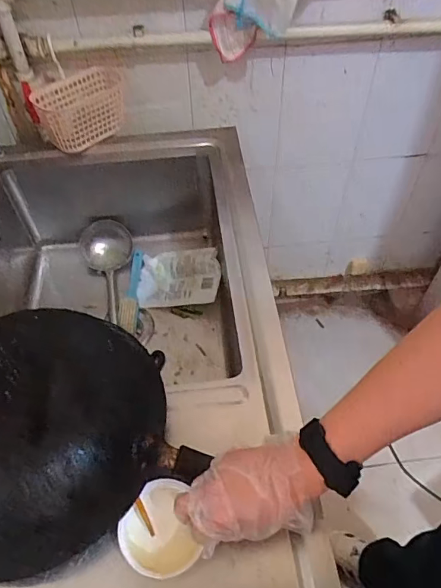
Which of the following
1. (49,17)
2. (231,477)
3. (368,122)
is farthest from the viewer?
(368,122)

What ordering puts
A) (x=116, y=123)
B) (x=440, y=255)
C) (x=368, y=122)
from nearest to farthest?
(x=116, y=123) < (x=368, y=122) < (x=440, y=255)

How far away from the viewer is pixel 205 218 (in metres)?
1.06

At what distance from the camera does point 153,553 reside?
49.1cm

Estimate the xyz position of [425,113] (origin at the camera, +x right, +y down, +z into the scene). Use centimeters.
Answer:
(48.3, -42.6, 107.8)

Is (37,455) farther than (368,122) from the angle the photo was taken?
No

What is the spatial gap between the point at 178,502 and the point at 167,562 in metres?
0.08

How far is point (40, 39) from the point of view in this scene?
2.747 ft

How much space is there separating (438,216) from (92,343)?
113.6cm

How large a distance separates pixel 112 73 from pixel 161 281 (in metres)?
0.43

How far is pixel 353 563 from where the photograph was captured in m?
1.08

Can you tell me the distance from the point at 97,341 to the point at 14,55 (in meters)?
0.62

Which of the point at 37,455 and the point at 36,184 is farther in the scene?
the point at 36,184

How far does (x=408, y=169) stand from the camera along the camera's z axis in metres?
1.20

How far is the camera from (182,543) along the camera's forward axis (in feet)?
1.65

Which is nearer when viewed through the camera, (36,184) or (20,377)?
(20,377)

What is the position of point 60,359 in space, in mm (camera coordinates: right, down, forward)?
(-181, 74, 519)

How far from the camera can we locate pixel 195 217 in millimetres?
1081

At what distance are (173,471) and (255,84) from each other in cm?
80.1

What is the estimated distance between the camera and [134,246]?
104.8 centimetres

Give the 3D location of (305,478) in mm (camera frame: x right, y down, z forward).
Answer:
(79, 171, 423)

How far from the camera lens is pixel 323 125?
109.5 cm

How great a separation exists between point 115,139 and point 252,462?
0.73 metres
